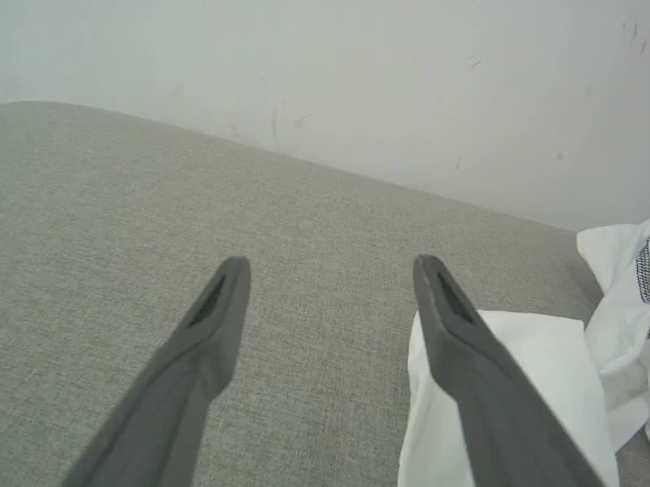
Pixel (172,352) sits seven centimetres from the camera.
The distance from the camera to pixel (396,286) exceeds that to pixel (29,446) by ten centimetres.
The estimated depth of pixel (397,140) from the camera is fifty-six centimetres.
Looking at pixel (179,270) and pixel (458,65), the one further back is pixel (458,65).
Pixel (277,164) sits thirty-nine centimetres from the camera.
Taking depth into account, pixel (172,352) and pixel (397,140) are fifty-three centimetres apart.
